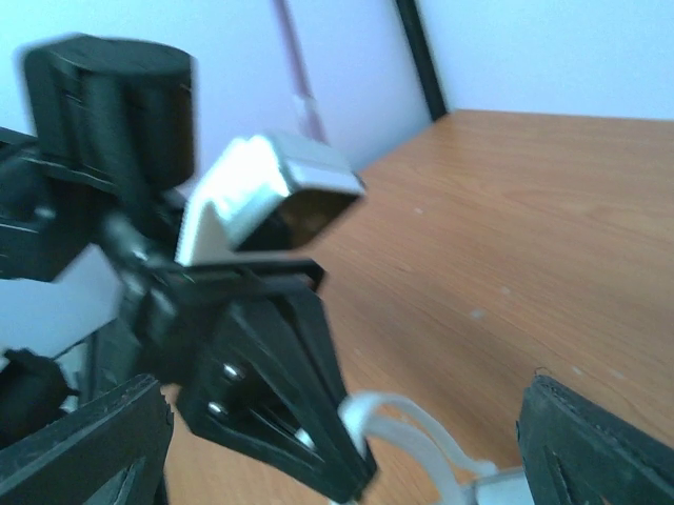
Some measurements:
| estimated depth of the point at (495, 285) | 16.2 inches. |
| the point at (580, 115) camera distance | 24.1 inches. |
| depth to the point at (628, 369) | 11.6 inches. |
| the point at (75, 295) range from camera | 26.2 inches. |
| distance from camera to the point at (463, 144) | 27.1 inches. |
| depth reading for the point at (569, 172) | 20.1 inches. |
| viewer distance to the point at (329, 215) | 6.3 inches. |
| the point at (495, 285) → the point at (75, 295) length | 25.2 inches. |
